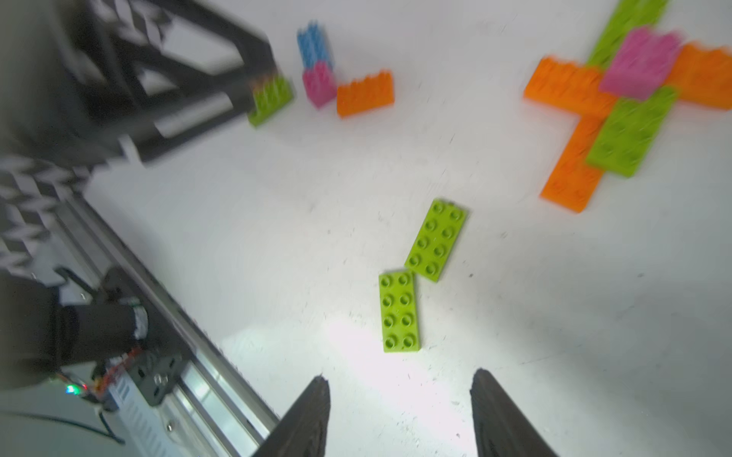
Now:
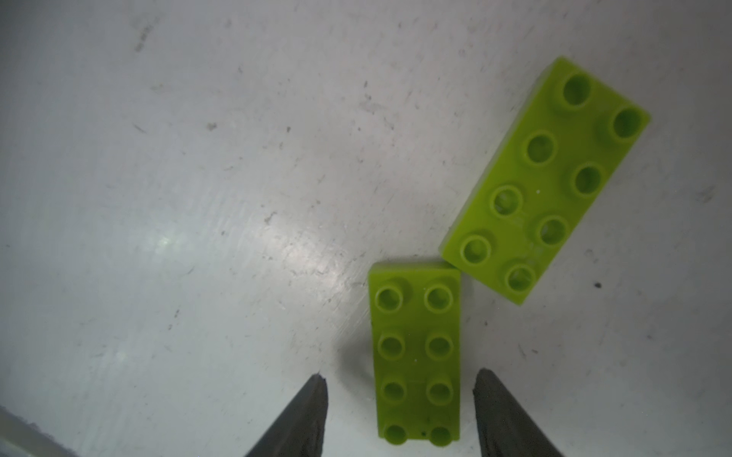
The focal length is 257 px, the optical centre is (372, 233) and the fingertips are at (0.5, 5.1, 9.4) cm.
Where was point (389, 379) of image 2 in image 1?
[386, 317]
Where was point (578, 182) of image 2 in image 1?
[443, 234]
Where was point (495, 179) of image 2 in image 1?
[419, 236]
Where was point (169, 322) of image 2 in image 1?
[302, 309]
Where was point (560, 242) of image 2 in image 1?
[441, 254]
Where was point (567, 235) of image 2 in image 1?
[444, 252]
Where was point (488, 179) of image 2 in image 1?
[416, 237]
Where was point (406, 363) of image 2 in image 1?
[392, 308]
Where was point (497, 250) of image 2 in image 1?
[421, 260]
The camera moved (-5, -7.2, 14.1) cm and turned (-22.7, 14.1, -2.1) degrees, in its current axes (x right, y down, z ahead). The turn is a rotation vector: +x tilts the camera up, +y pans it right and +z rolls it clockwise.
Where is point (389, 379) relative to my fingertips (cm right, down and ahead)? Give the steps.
In image 1: (386, 317)
Lens distortion: small
With the camera's turn undone = (386, 317) rotated by (22.7, -14.1, 2.1) degrees = (321, 212)
Disparity in y = 212 - 379 = -167 px
Pixels from centre = 212 - 233 = -21 px
Depth = (focal length · move down - pixels from centre · move ahead) / disparity = (257 · (-7.2) - (-21) · 14.1) / (-167) = (-1850.4 - (-296.1)) / (-167) = -1554.3 / (-167) = 9.3 cm
Right of the camera ≈ 0.6 cm
Down from the camera ≈ 4.9 cm
From the fingertips = (right, down, depth) - fingertips = (0.6, 4.9, 9.3) - (0.5, 5.1, 9.4) = (0.1, -0.2, -0.1) cm
If I closed now, would that point be between the fingertips? yes
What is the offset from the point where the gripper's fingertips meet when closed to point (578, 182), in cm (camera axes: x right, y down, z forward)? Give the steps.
In image 1: (443, 234)
Lens distortion: small
With the camera's turn undone = (443, 234) rotated by (22.7, -14.1, 2.1) degrees = (382, 130)
Disparity in x = 382 - 578 = -196 px
Pixels from centre = 382 - 372 = 10 px
Depth = (focal length · move right - pixels from centre · move ahead) / disparity = (257 · (-5) - 10 · 14.1) / (-196) = (-1285 - 141) / (-196) = -1426 / (-196) = 7.3 cm
Right of the camera = (x - centre x) · depth / focal length = (578 - 372) · 7.3 / 257 = 5.9 cm
Down from the camera = (y - centre y) · depth / focal length = (182 - 233) · 7.3 / 257 = -1.4 cm
From the fingertips = (right, down, depth) - fingertips = (5.9, -1.4, 7.3) - (0.5, 5.1, 9.4) = (5.4, -6.5, -2.1) cm
If I closed now, would that point be between the fingertips? no
